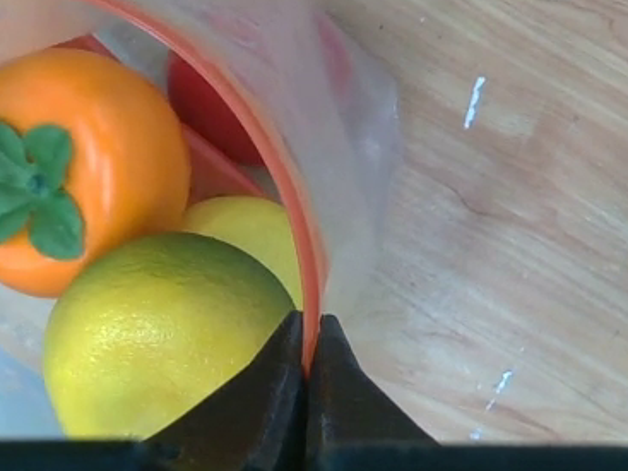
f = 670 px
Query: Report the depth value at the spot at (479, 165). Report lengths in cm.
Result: 33.0
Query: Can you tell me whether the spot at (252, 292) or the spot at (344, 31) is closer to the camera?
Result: spot at (252, 292)
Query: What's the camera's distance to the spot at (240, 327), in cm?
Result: 17.4
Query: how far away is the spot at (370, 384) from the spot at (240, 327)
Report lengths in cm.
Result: 7.8
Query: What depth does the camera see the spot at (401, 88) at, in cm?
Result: 32.9
